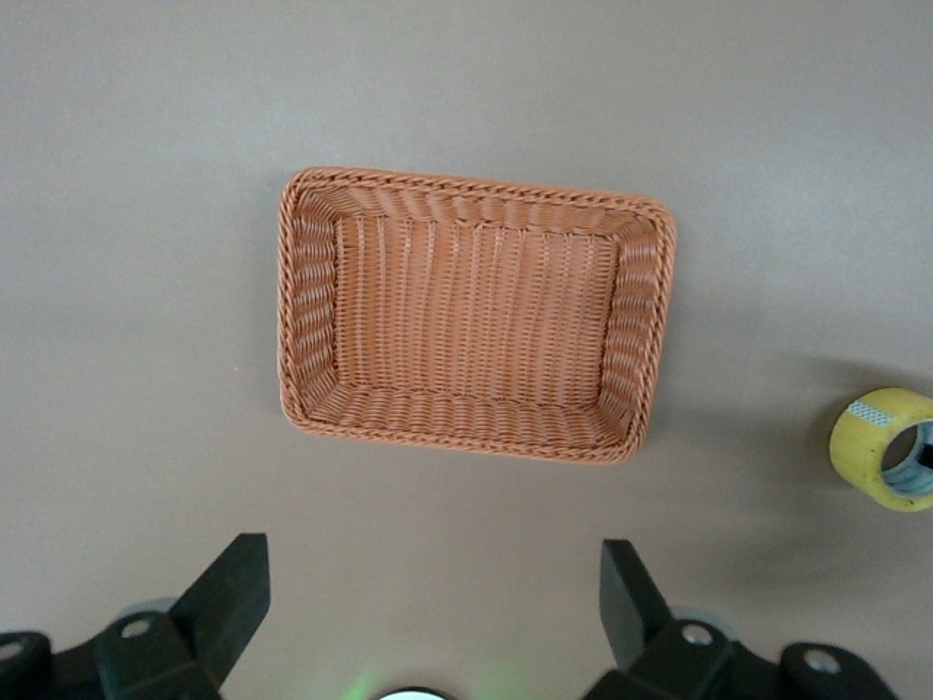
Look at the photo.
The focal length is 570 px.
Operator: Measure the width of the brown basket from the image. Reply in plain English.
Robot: 24.1 cm
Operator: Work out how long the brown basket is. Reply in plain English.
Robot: About 34.4 cm, I think.
